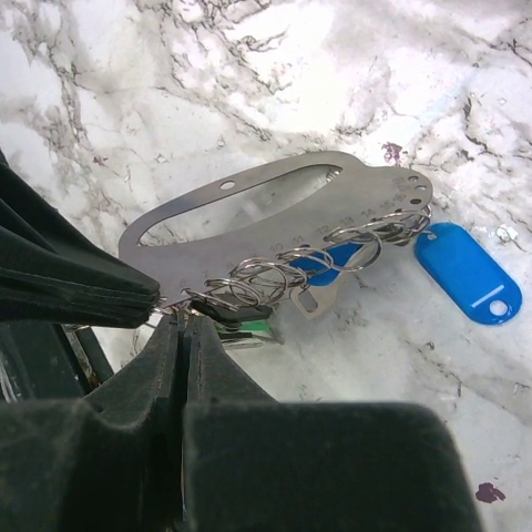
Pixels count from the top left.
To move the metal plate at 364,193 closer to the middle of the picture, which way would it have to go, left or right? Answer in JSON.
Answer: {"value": "left"}
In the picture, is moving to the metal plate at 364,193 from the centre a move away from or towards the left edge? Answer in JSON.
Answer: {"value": "away from"}
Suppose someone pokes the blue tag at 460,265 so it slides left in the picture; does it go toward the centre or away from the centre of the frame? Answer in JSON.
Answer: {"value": "toward the centre"}
